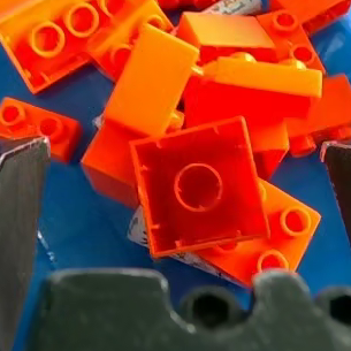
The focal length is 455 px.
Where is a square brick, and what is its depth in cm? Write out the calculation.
Position in the image: (196, 184)
Endpoints: (139, 198), (257, 176)
Span in pixels = √((257 - 139)² + (198 - 176)²) = 120 px
True span ≈ 3.3 cm
Depth = focal length × true span / span in pixels = 455 × 3.3 / 120 = 12.5 cm
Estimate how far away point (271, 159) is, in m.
0.145
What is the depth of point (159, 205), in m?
0.129
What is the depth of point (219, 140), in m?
0.126
